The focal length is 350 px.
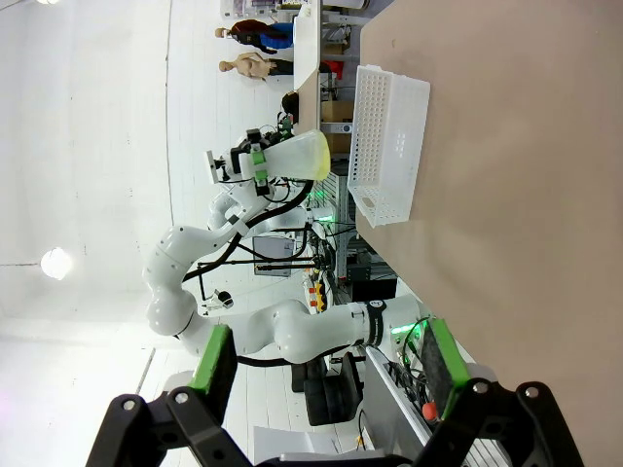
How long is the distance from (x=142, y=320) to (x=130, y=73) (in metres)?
3.211

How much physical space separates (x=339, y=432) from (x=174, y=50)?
462.9cm

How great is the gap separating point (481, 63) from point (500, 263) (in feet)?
0.869

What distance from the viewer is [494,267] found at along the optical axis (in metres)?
0.413

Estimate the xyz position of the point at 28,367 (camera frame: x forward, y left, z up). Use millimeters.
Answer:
(2899, 3271, -1470)

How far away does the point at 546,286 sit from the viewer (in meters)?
0.318

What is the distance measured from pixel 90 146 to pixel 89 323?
2.332 metres

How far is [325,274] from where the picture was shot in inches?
89.02

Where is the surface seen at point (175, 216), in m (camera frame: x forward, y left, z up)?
(4.511, 1.864, 0.305)

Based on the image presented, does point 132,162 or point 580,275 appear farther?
point 132,162

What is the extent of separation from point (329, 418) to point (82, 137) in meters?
4.391

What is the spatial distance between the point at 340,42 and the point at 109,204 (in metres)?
3.568

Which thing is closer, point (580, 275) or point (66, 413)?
point (580, 275)

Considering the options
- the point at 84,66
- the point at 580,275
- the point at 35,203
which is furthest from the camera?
the point at 35,203

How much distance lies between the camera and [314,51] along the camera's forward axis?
1.615 metres

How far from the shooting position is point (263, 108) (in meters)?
4.425

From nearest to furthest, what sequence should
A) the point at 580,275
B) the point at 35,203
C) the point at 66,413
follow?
the point at 580,275
the point at 66,413
the point at 35,203

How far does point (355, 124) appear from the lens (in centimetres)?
80.5

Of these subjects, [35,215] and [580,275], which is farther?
[35,215]

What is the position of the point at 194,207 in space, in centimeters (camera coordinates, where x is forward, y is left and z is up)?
(455.7, 161.1, 42.2)

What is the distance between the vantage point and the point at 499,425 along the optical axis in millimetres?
87

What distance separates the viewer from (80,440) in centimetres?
228.5

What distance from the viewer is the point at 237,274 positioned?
166.24 inches
